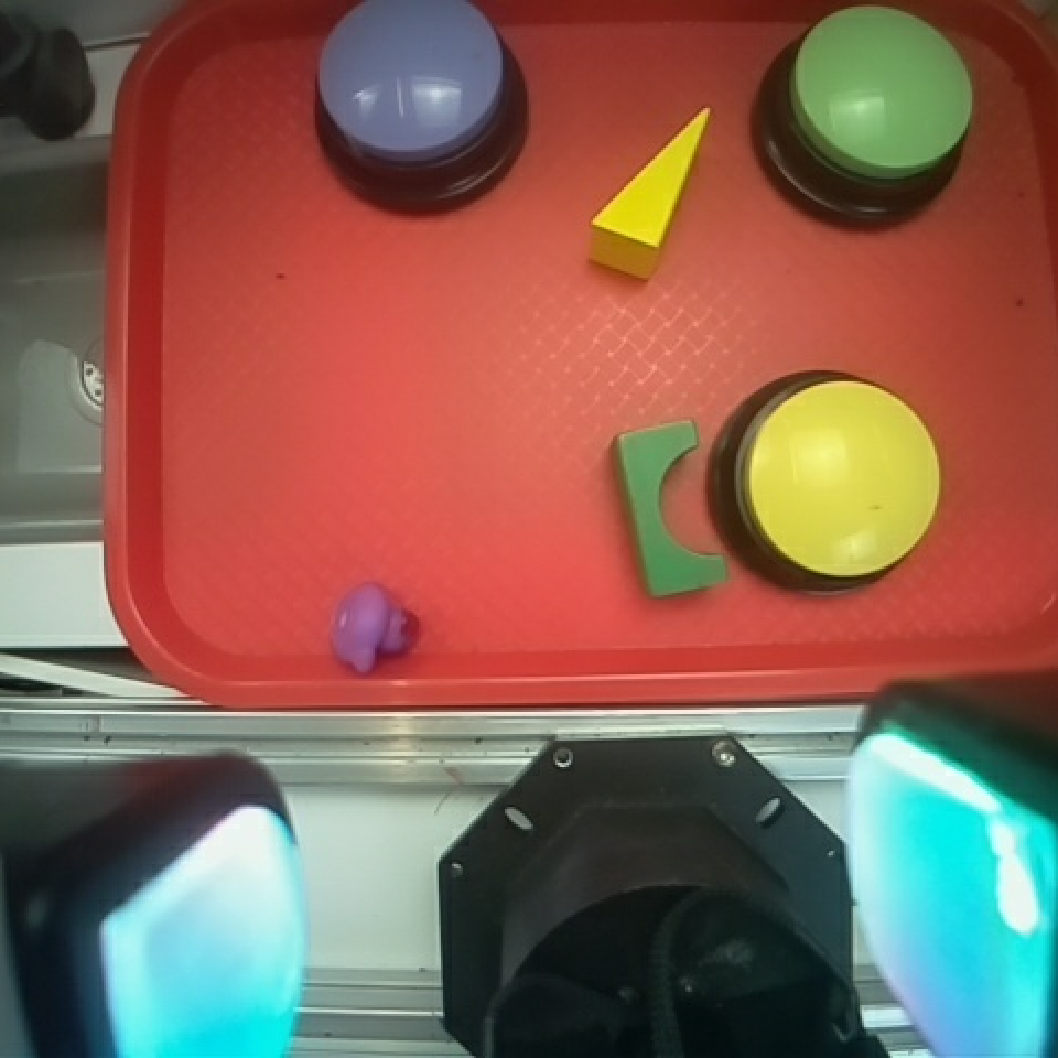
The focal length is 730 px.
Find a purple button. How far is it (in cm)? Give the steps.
Position in the image: (417, 91)
Endpoints: (318, 105), (525, 105)
Size in the image = 525 - 318 = 207 px
Real size: about 8.0 cm
Distance = focal length * real size / size in the image = 730 * 8.0 / 207 = 28.2 cm
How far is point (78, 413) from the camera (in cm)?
29.6
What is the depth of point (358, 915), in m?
0.28
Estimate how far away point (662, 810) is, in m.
0.25
